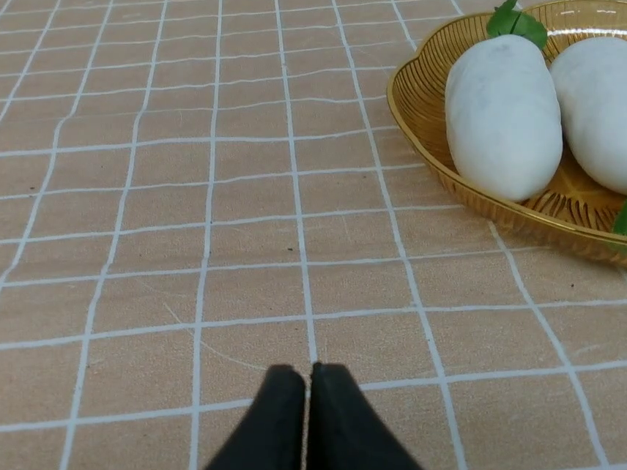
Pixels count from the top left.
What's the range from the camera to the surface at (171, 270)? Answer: Roughly 316 mm
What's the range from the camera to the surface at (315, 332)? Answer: Roughly 281 mm
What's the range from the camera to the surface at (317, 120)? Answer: Roughly 422 mm
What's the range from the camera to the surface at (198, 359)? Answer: Roughly 273 mm
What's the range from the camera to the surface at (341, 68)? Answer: Roughly 477 mm
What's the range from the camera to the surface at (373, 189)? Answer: Roughly 363 mm
